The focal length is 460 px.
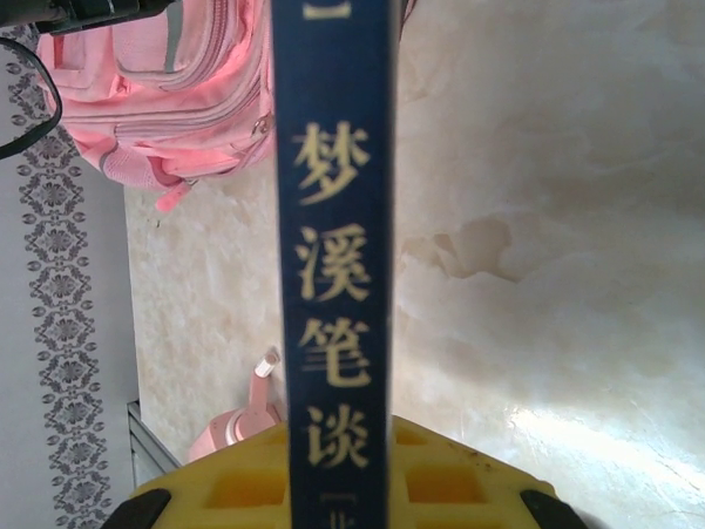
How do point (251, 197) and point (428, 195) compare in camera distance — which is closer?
point (428, 195)

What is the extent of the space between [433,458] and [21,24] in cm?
18.9

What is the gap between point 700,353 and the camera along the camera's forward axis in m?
0.145

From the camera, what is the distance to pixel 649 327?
0.508 feet

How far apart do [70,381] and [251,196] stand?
1.509 ft

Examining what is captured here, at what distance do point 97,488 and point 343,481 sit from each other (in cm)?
76.5

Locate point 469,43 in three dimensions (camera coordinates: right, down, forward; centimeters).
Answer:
(4.9, -9.3, 19.4)

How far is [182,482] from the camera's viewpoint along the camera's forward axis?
0.213 ft

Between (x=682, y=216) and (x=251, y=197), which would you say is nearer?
(x=682, y=216)

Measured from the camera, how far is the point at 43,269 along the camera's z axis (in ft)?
1.892

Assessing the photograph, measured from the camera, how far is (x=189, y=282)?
44.4 centimetres

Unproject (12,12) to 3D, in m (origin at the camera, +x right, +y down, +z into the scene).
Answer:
(-0.112, -0.083, 0.148)

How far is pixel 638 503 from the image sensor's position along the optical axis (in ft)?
0.532

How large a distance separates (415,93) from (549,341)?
12.6cm

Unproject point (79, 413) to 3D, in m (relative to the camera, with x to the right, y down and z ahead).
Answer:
(-0.377, 0.205, 0.623)

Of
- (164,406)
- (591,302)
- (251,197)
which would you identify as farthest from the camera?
(164,406)

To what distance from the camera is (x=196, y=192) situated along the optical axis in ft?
1.347

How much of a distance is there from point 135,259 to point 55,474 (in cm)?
32.3

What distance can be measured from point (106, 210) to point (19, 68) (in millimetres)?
190

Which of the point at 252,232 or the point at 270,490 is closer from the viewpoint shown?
the point at 270,490

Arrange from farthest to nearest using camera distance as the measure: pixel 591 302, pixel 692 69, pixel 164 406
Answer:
1. pixel 164 406
2. pixel 591 302
3. pixel 692 69

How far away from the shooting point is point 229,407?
406mm

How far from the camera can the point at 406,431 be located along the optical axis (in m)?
0.081
